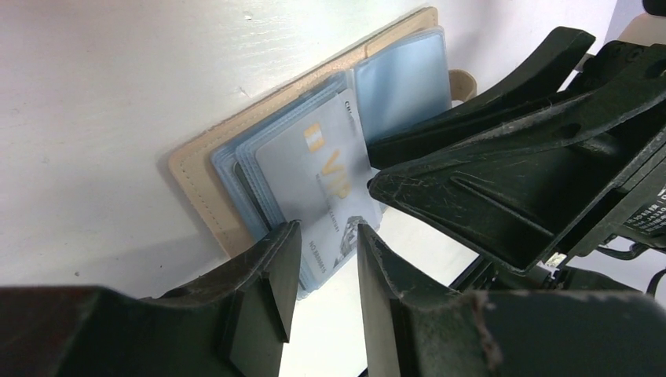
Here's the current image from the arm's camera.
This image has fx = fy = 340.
What's the distance to pixel [41, 210] from the camera position? 9.7 centimeters
what is distance of pixel [97, 99] to the camera 9.7 centimeters
Pixel [97, 99] is how far from pixel [473, 209]? 14.8 centimeters
Let me know the depth of pixel [323, 309]. 21.4 centimeters
the camera and pixel [135, 173] less than 30 centimeters apart? yes
Based on this photo, what's the distance between pixel [174, 268] and pixel [457, 153]? 12.5 centimeters
Where along the depth axis is pixel [174, 268], counting from the camera? 13.3 centimeters
How much distance separates the camera from pixel [473, 209]? 15.6 centimeters
